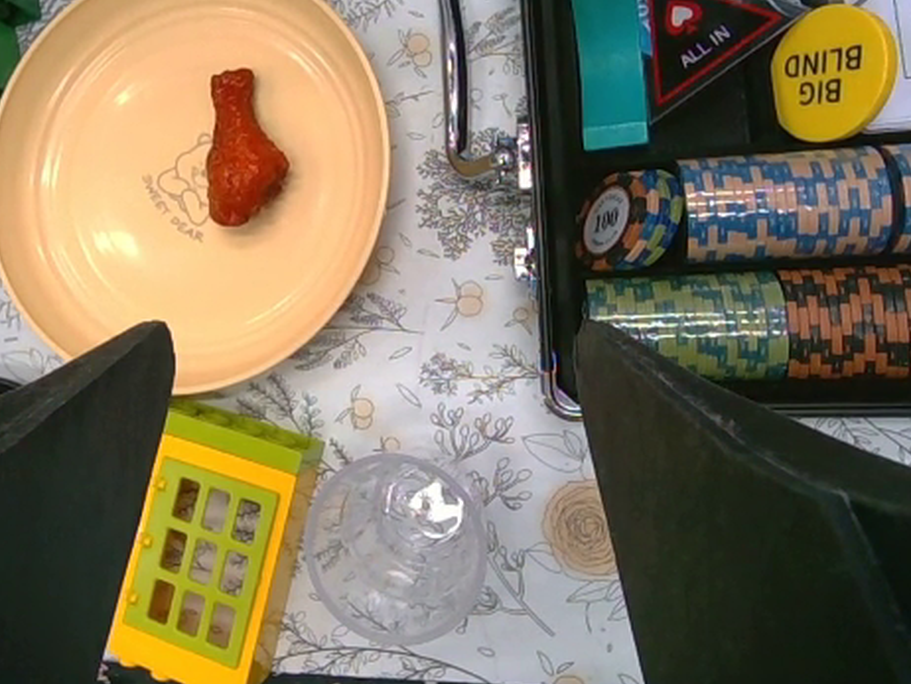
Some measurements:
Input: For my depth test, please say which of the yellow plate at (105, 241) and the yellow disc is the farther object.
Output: The yellow plate.
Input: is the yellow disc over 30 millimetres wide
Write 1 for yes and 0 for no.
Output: 1
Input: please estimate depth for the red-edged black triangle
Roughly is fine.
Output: 305 millimetres.
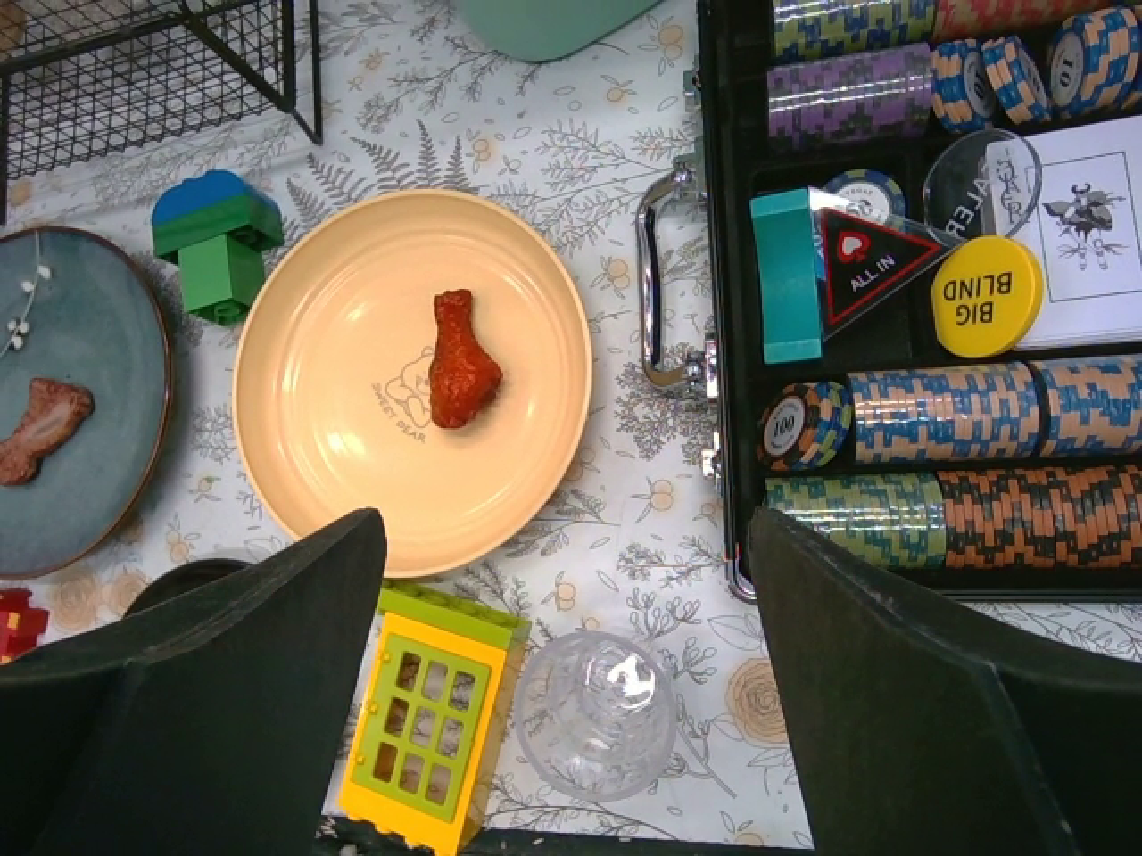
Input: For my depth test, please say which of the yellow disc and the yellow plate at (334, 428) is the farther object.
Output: The yellow plate.
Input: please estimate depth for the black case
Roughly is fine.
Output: 327 millimetres.
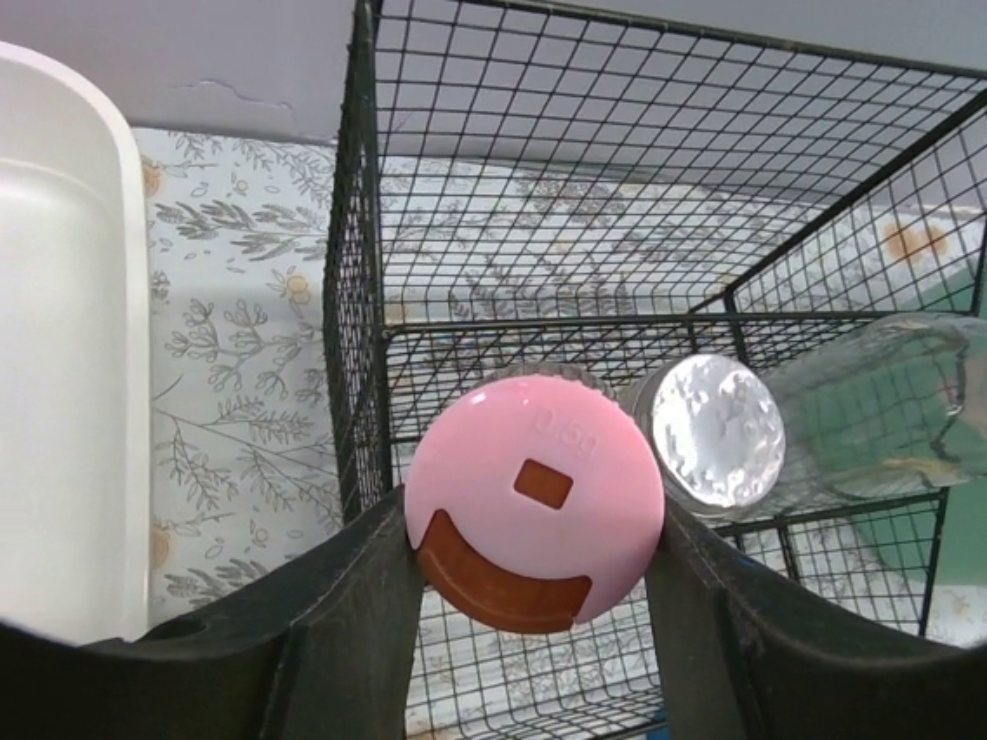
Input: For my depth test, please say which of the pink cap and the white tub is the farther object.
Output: The white tub.
